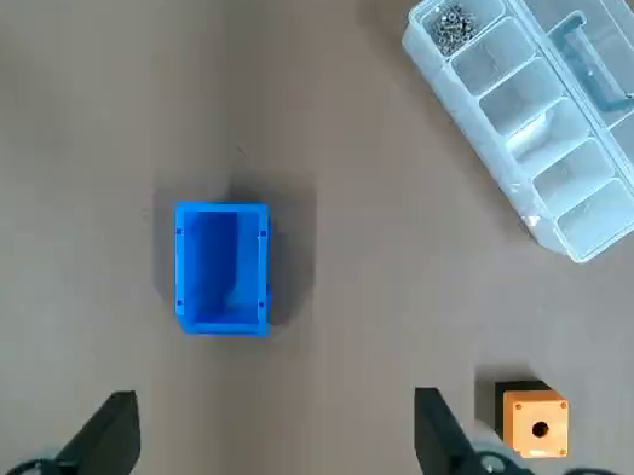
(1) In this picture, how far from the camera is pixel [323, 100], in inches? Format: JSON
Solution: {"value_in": 24.6}
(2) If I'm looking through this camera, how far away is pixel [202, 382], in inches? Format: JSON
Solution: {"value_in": 26.3}
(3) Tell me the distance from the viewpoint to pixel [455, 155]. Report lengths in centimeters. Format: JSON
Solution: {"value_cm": 63.4}
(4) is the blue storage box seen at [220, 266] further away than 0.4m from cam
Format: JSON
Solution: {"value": true}
